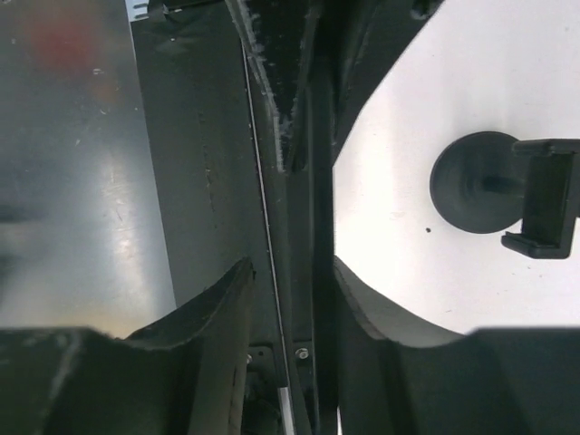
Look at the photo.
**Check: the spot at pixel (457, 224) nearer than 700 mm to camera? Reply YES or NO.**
YES

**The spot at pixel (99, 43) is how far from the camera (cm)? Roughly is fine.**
It's 42 cm away.

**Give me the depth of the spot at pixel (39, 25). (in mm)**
It's about 421 mm away.

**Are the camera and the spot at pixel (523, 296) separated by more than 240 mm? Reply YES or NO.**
YES

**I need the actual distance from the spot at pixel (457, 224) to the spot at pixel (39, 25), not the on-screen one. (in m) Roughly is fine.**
Looks like 0.54 m.

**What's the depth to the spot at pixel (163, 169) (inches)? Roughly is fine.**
Roughly 17 in from the viewpoint.

